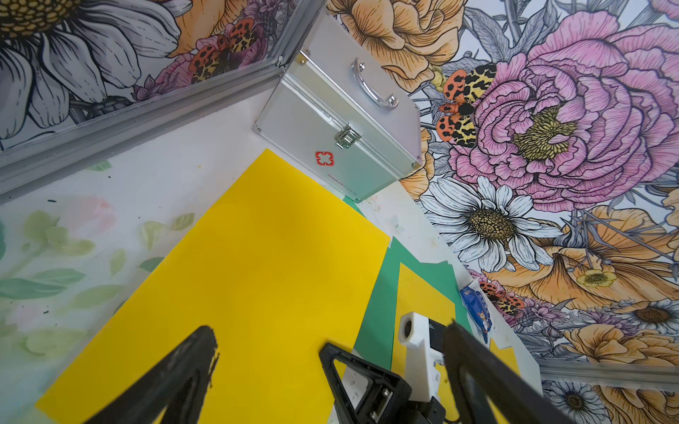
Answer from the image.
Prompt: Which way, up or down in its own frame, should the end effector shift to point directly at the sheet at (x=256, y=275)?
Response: down

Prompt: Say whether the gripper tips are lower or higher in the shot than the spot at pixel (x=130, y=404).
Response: higher

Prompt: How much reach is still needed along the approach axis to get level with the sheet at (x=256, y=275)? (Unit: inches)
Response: 4.8 inches

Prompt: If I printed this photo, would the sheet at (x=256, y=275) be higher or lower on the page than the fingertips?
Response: higher

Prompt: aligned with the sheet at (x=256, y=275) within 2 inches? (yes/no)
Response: no

